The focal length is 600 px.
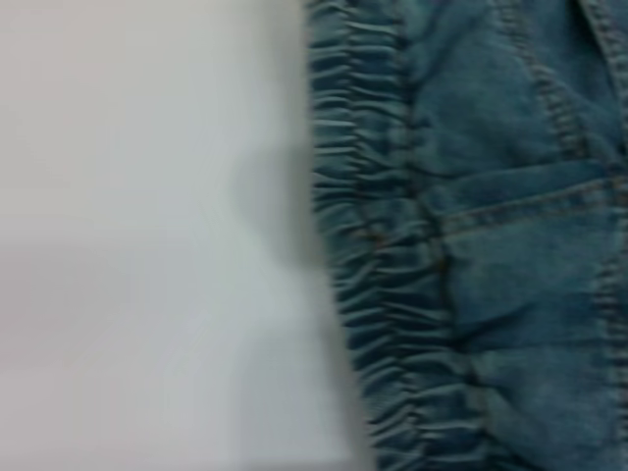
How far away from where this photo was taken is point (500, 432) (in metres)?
0.216

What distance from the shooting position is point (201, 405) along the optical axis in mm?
236

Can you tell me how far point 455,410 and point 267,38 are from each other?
0.187 meters

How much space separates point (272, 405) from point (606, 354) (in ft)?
0.419

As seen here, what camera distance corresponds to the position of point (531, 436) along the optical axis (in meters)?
0.214

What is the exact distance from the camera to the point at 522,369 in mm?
220

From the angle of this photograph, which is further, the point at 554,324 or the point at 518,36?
the point at 518,36

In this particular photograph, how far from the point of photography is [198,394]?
23.7 cm

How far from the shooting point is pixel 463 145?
26.1 centimetres

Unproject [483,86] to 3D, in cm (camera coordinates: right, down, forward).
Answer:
(7.8, -6.8, 26.9)

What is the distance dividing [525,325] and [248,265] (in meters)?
0.112

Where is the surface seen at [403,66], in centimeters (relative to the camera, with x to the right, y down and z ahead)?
(4.4, -7.9, 27.6)

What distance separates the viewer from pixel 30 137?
10.68 inches

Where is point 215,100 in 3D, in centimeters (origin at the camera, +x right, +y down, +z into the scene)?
(-4.3, -6.4, 27.7)

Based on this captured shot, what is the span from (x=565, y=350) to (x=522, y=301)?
23 millimetres

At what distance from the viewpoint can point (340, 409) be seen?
0.235m

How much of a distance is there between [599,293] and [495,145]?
0.074 meters

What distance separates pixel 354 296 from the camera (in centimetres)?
23.4

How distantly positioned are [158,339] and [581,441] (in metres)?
0.164
